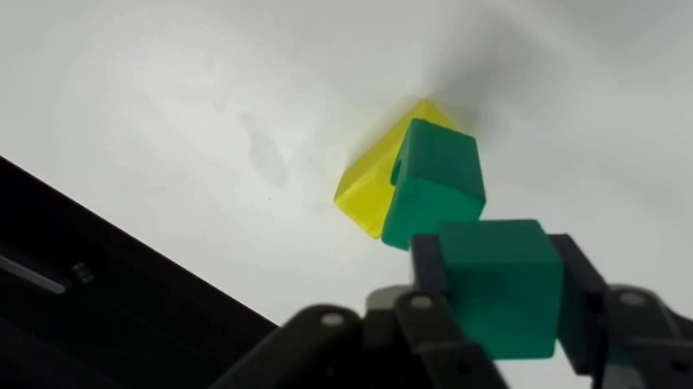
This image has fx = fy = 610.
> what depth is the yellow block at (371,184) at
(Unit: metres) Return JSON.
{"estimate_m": 0.273}
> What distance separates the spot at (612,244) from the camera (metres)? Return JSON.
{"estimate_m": 0.304}
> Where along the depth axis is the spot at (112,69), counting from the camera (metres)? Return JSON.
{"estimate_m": 0.297}
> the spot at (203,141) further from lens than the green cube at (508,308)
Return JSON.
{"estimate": true}
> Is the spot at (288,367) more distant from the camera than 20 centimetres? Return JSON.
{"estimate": false}
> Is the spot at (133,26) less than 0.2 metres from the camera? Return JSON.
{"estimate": false}
